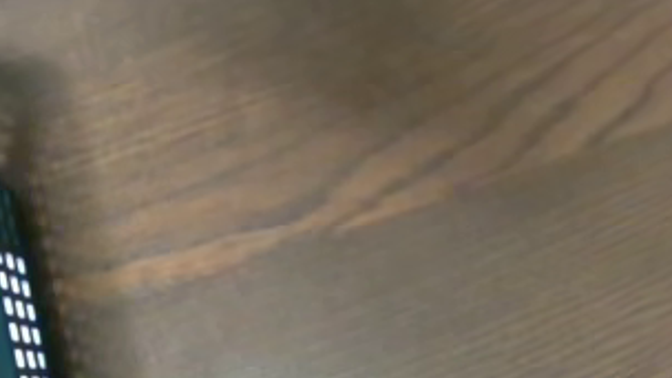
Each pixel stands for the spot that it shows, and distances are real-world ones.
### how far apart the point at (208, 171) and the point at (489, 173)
15.2cm.

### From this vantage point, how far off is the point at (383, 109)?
39.8cm.

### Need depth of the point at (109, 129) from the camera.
39.6cm.

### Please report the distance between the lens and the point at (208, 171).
39.0cm.

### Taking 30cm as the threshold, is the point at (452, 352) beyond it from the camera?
Yep.

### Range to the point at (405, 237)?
38.0cm.

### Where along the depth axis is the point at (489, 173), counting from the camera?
38.9cm.

